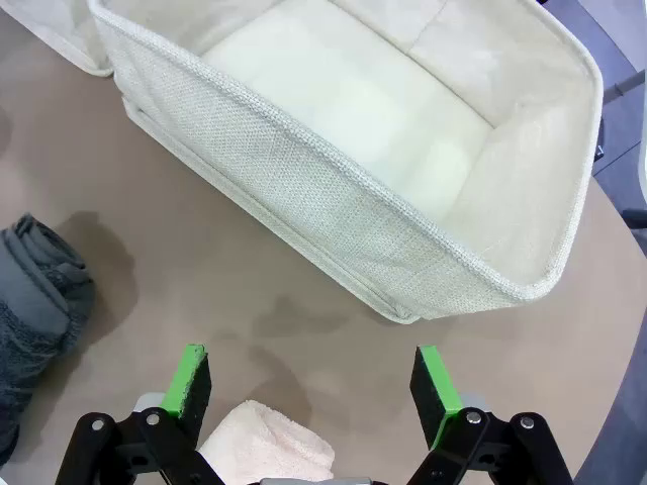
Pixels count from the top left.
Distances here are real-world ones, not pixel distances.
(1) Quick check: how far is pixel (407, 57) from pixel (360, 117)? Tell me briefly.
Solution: Roughly 0.084 meters.
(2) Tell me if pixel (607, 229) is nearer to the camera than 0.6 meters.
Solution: Yes
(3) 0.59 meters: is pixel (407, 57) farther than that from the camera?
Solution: No
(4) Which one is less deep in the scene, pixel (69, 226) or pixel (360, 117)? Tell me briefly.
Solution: Closer: pixel (69, 226)
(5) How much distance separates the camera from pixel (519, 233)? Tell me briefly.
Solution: Roughly 0.177 meters.
